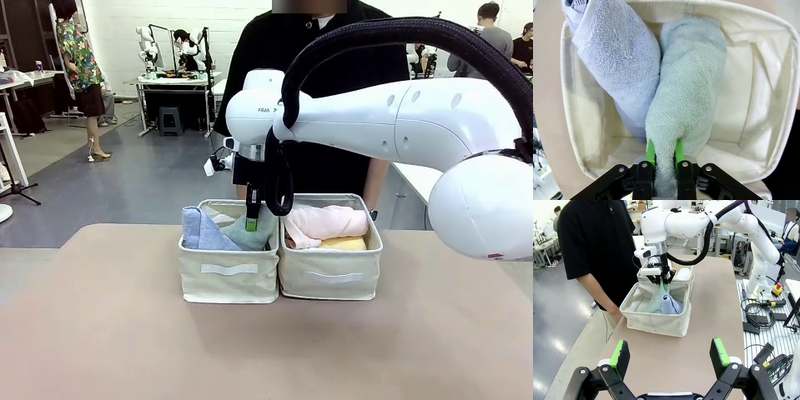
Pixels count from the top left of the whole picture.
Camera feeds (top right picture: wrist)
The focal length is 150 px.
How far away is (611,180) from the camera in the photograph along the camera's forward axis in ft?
0.281

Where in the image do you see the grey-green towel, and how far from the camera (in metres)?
(689, 100), 0.136 metres

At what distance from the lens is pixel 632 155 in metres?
0.223

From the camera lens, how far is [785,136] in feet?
0.516

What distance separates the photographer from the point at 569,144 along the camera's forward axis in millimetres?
323

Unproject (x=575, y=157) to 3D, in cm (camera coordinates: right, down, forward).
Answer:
(-24.0, 14.3, 33.1)

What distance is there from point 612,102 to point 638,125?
7.7 cm

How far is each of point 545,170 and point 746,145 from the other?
0.803 metres

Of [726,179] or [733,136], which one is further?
[733,136]

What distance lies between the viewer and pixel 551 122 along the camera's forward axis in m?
0.314

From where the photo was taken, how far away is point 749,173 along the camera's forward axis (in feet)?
0.588

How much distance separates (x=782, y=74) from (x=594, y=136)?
0.916ft

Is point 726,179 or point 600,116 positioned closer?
point 726,179

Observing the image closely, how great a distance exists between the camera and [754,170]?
0.180m

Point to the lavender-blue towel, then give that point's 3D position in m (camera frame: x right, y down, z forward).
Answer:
(621, 62), at (-0.042, -0.038, 0.134)

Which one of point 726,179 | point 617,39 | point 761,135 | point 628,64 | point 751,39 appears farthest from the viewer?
point 761,135

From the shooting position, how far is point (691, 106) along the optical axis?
0.136 meters

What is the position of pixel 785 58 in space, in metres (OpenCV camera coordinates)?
(0.164, -0.062, 0.156)

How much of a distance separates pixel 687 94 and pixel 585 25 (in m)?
0.104
